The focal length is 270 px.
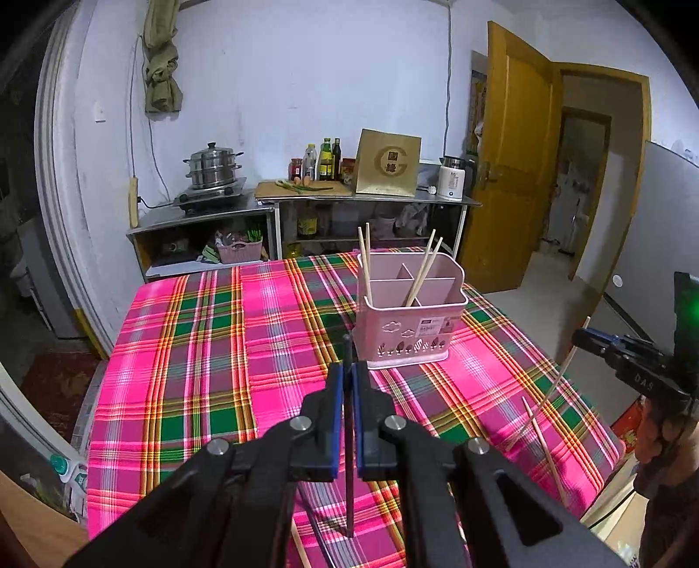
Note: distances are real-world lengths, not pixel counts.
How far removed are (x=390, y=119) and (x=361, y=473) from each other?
177.1cm

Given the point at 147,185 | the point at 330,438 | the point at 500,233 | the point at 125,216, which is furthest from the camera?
the point at 500,233

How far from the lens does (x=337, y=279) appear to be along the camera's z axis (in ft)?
1.926

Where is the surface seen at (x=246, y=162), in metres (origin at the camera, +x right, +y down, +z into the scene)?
(-0.575, -0.797, 1.341)

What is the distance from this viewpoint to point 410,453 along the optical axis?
6.5 cm

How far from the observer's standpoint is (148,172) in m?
1.022

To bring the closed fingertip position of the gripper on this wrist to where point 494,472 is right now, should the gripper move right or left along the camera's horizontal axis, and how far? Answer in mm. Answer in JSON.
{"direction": "right", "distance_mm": 39}

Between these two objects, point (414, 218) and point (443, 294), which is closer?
point (443, 294)

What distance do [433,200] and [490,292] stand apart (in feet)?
3.516

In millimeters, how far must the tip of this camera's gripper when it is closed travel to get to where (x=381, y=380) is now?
255

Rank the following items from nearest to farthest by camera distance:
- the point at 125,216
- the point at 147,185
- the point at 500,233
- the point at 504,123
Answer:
the point at 125,216
the point at 147,185
the point at 504,123
the point at 500,233

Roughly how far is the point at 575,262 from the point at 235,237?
3.537 m

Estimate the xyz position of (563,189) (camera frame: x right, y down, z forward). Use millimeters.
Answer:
(2977, -1509, 2519)

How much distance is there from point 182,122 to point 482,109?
5.770 feet

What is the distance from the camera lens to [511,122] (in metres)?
1.129

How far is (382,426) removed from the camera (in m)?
0.077

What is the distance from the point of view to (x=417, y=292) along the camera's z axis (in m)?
0.360

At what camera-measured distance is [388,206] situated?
162.3 centimetres

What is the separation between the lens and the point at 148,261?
43.41 inches

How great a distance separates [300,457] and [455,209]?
1.639 meters

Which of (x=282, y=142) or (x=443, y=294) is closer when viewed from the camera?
(x=443, y=294)

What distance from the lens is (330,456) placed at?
0.069 m

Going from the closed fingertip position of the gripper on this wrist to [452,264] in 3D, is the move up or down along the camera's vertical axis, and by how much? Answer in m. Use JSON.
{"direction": "up", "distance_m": 0.089}

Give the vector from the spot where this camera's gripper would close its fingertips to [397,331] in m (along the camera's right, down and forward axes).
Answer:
(0.069, 0.008, 0.222)

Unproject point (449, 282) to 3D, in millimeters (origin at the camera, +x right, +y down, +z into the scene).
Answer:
(153, -26, 376)

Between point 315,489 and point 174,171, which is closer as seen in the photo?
point 315,489

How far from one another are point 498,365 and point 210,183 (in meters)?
1.316
